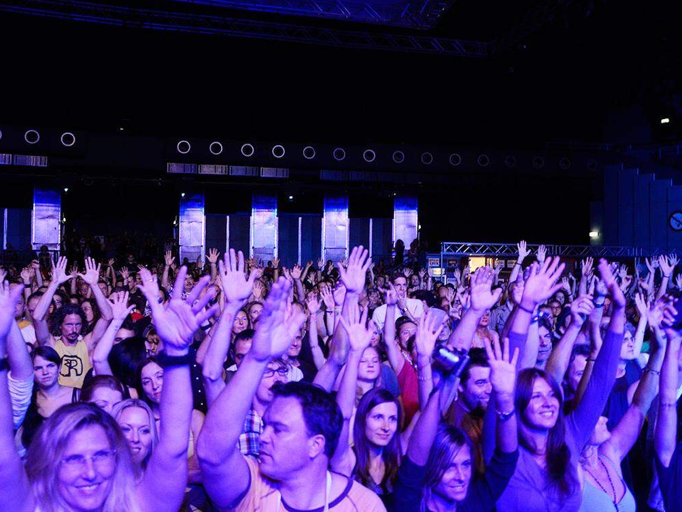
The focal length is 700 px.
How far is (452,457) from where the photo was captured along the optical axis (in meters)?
2.21

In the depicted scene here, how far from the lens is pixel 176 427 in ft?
5.62

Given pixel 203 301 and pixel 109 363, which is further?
pixel 109 363

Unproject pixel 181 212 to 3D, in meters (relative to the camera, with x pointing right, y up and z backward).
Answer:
(-4.45, 1.20, -19.72)

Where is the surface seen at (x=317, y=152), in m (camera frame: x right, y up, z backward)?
(-0.53, 2.40, -16.31)

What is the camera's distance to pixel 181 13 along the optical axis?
1315 cm

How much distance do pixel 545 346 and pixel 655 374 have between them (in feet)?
5.84

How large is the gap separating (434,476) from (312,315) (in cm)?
251

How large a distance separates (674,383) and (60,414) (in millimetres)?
2196

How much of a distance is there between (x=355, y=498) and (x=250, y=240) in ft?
59.9

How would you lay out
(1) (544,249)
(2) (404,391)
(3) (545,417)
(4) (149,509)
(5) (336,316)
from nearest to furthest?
(4) (149,509) → (3) (545,417) → (2) (404,391) → (5) (336,316) → (1) (544,249)

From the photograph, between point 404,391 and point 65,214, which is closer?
point 404,391

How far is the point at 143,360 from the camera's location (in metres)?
3.56

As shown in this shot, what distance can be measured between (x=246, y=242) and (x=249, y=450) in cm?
1748

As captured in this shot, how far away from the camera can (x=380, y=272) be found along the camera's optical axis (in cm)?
1369

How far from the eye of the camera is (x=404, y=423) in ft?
10.9

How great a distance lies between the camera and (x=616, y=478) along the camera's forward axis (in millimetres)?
2650

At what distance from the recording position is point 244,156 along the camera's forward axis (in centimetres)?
1584

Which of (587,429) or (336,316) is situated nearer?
(587,429)

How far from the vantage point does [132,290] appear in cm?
838

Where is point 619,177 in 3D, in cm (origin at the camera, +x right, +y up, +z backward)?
(715, 201, -1792)

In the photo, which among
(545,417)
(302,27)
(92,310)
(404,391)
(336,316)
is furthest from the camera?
(302,27)

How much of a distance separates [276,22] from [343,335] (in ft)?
41.5
